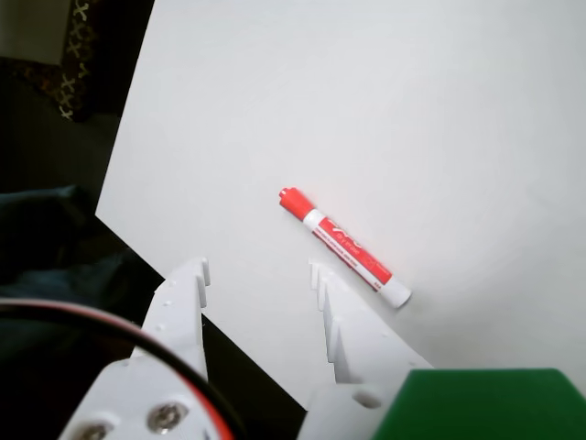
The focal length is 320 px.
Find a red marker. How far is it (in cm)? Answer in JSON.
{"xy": [346, 247], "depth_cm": 23.2}
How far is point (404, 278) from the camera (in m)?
0.233
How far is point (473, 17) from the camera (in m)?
0.182
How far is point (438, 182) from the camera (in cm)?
21.0
